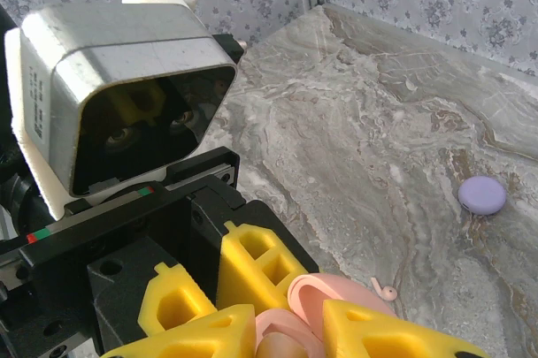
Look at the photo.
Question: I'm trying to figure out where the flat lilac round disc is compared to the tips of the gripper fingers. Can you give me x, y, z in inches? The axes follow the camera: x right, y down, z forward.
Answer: [9.0, -1.0, 12.0]

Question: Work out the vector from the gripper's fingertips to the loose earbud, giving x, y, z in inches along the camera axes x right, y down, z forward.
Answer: [4.3, 3.0, 11.0]

